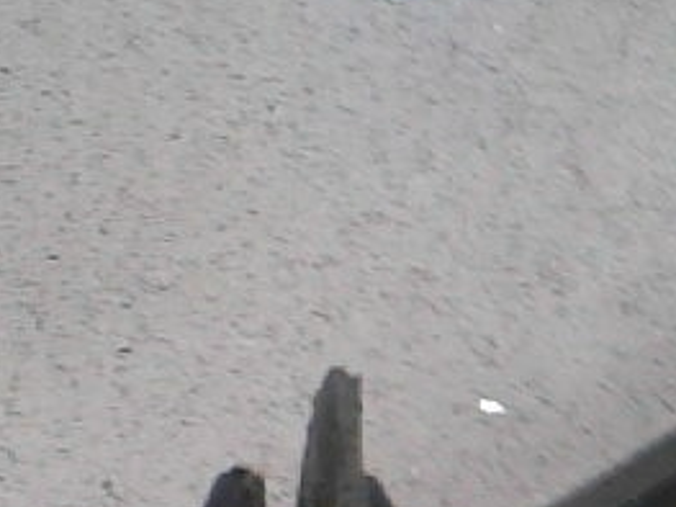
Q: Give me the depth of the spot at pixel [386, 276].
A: 37.0 cm
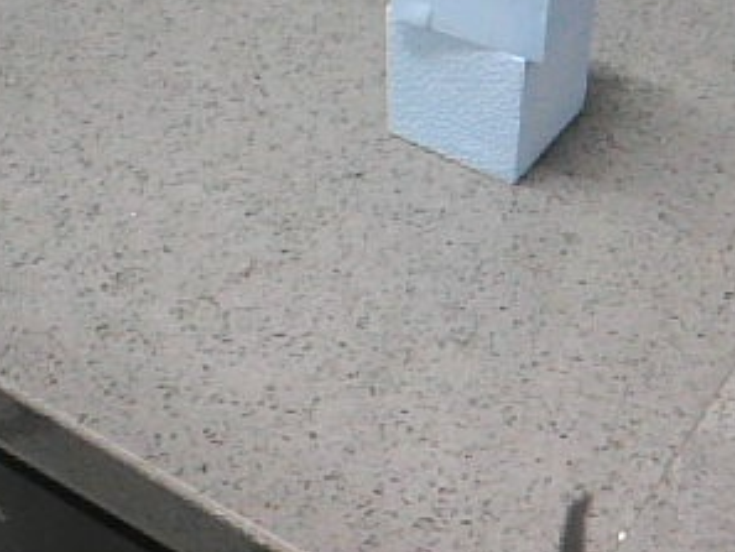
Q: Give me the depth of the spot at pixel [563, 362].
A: 41.6 cm
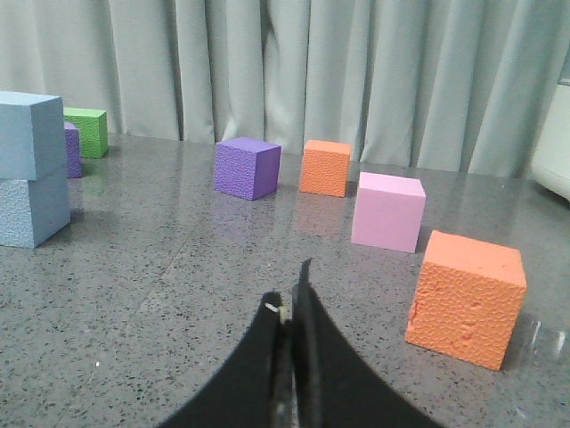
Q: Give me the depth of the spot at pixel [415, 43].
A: 70.8 cm
